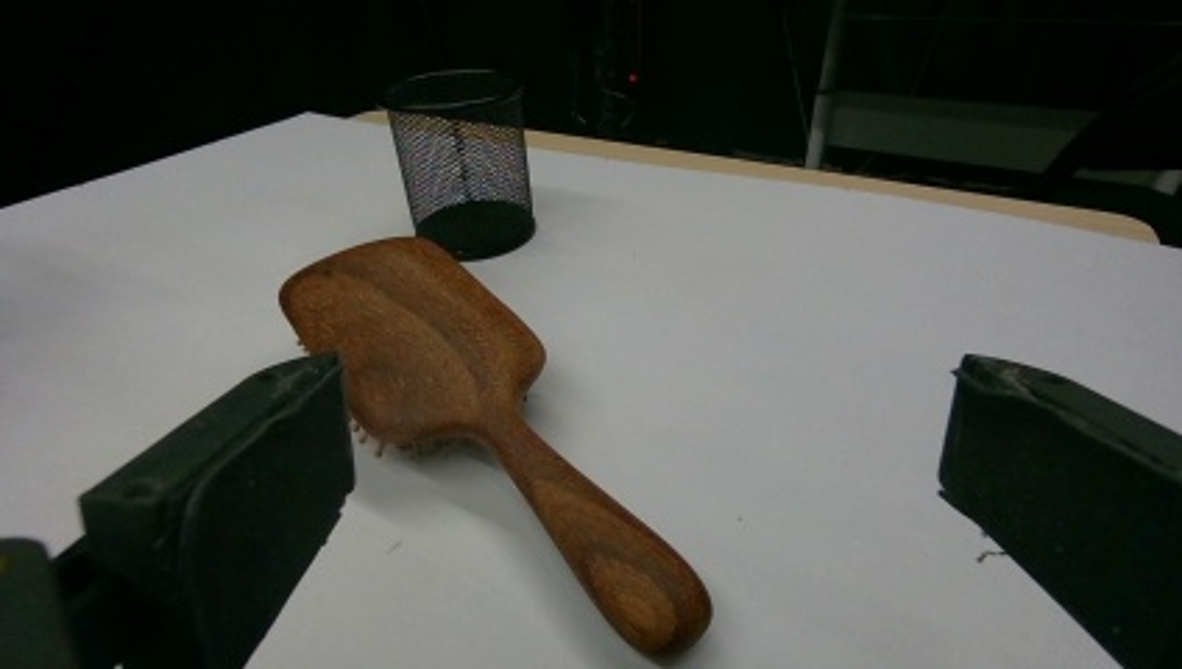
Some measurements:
**width check, the cup near (453, 121) vs 100 mm: is it wider
Answer in JSON.**
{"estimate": false}

**Say the depth of the handle near (642, 583). Report lengths in millimeters. Answer in JSON.**
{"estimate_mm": 173}

**How long is the cup near (453, 121)? Report lengths in millimeters. Answer in JSON.**
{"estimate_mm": 126}

**distance from camera to the cup near (453, 121)? Report lengths in millimeters. Answer in JSON.**
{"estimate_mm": 337}

